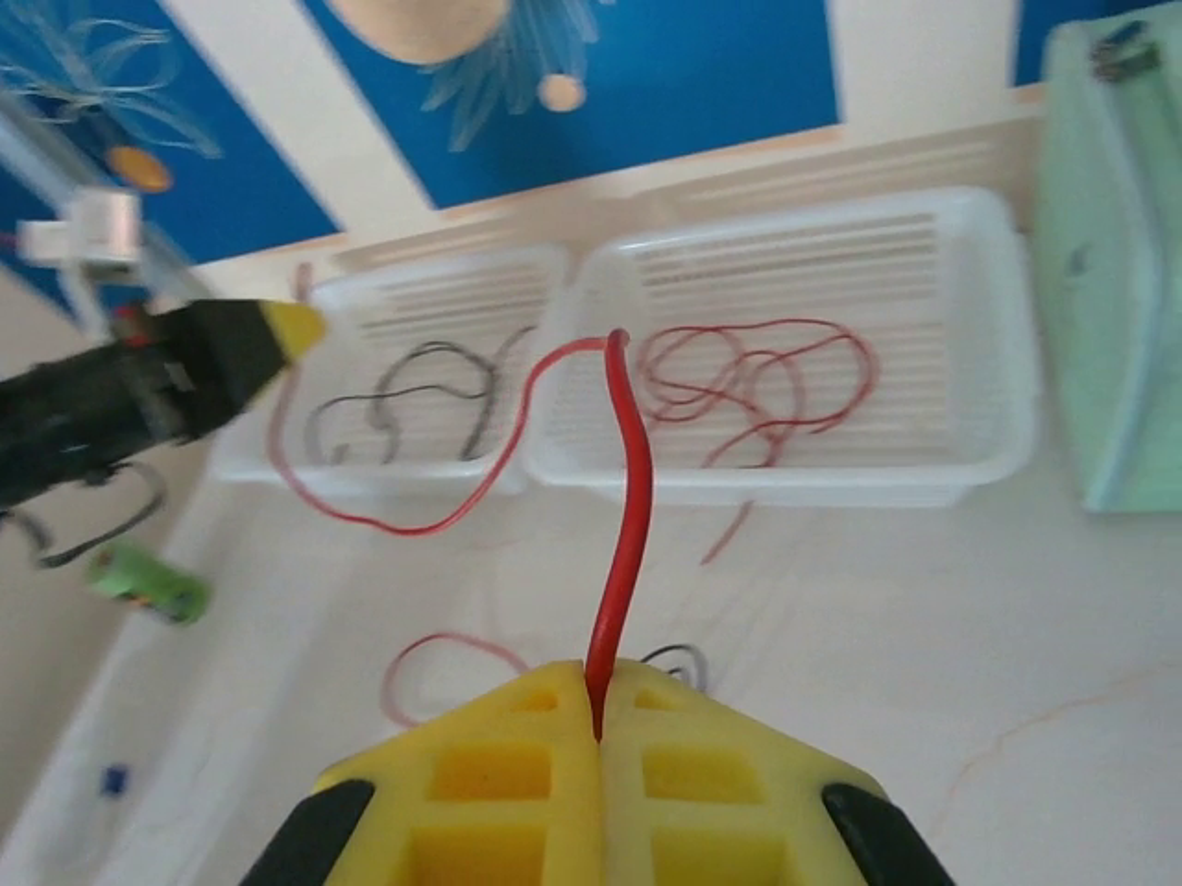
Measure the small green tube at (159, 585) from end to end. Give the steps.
Physical size: about 11.6 cm
Edges: (93, 559), (208, 605)
Size in the image = sqrt((208 - 93)^2 + (605 - 559)^2) = 124 px
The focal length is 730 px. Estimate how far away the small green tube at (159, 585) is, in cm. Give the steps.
Distance from the camera = focal length * physical size / size in the image = 730 * 11.6 / 124 = 68.3 cm
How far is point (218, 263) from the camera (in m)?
0.91
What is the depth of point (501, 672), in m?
0.58
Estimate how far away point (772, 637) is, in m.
0.52
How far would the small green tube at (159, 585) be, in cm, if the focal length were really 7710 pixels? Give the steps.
Distance from the camera = focal length * physical size / size in the image = 7710 * 11.6 / 124 = 721.3 cm
